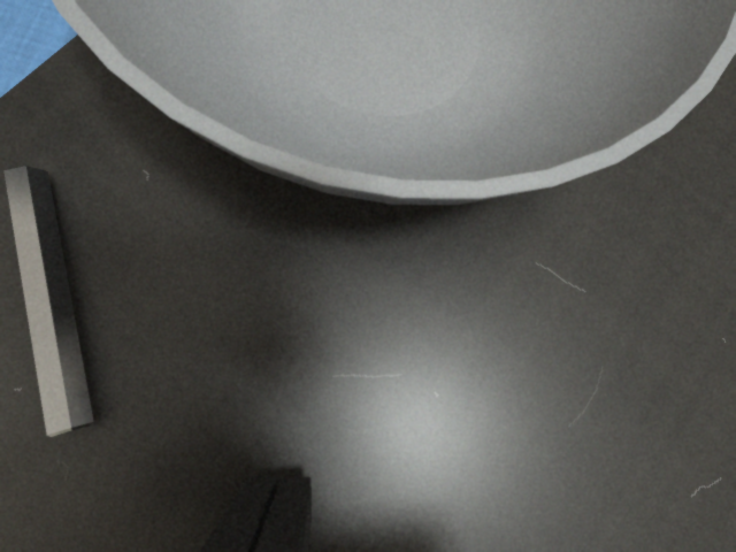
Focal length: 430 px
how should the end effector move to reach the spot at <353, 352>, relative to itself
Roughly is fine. 2 centimeters right, then 3 centimeters up, then 2 centimeters forward
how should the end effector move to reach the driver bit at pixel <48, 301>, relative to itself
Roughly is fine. 5 centimeters left, then 4 centimeters up, then 0 centimeters forward
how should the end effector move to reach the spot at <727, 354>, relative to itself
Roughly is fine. 12 centimeters right, then 2 centimeters up, then 3 centimeters forward
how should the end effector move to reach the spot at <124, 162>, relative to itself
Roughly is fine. 5 centimeters left, then 8 centimeters up, then 3 centimeters forward
